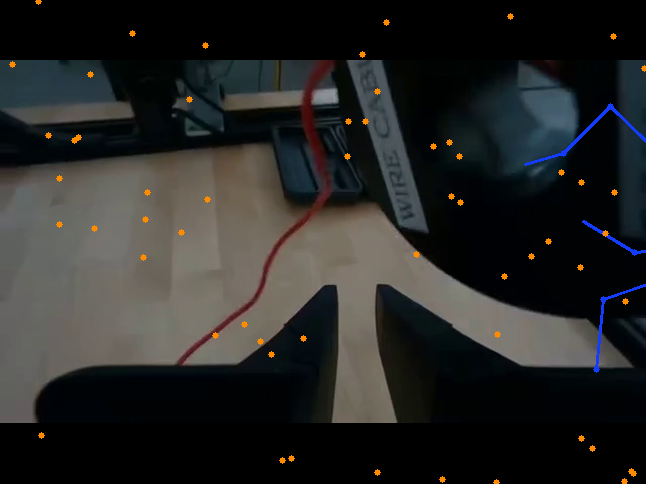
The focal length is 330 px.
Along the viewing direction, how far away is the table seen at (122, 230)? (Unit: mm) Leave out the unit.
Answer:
329
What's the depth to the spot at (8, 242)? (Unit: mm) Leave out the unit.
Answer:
310
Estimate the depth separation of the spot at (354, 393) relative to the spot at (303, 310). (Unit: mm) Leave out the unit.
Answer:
145
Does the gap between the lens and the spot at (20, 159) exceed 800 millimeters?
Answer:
No
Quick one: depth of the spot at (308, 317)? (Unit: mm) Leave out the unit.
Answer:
79
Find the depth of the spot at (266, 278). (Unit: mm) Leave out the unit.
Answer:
296
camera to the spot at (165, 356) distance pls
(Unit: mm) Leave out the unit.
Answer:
239
